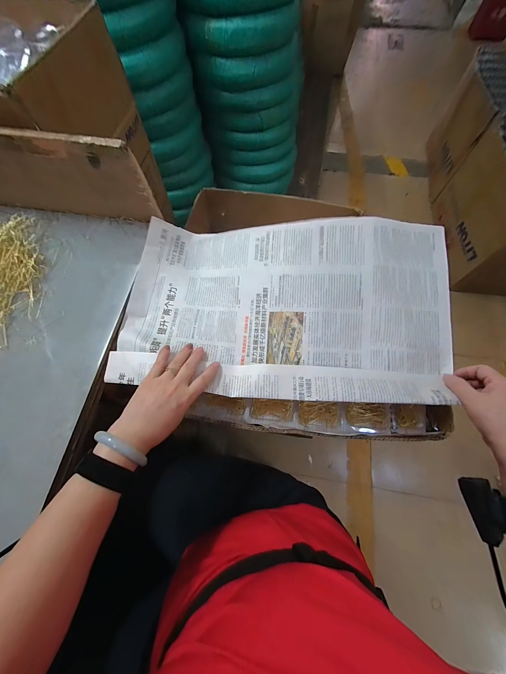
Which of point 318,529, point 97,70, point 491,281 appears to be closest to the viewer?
point 318,529

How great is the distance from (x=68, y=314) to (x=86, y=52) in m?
0.48

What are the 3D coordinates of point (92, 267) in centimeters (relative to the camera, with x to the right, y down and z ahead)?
(-29.2, -12.6, 44.8)

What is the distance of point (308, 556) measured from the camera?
324mm

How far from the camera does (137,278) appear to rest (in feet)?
1.47

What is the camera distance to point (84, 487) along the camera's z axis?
0.813ft

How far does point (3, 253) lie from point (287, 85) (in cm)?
126.5

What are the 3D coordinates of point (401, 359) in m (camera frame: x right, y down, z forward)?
(0.239, 0.036, 0.395)

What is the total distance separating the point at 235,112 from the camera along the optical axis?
3.414 ft

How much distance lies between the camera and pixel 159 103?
90.8cm

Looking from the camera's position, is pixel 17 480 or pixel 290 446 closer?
pixel 17 480

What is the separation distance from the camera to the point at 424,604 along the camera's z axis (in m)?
0.88

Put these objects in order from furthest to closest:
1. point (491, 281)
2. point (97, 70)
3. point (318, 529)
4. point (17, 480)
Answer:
point (491, 281), point (97, 70), point (318, 529), point (17, 480)

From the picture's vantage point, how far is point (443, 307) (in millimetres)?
406

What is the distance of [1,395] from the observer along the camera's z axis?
36.6 centimetres

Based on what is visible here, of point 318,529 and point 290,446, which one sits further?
point 290,446

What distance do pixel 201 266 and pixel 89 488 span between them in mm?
374

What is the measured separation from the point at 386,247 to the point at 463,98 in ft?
6.22

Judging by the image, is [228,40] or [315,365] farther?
[228,40]

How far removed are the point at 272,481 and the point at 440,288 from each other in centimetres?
43.6

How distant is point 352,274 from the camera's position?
406 millimetres

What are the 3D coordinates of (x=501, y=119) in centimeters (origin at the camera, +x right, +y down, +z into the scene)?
(113.8, -99.7, 112.7)

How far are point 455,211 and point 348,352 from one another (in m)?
1.46
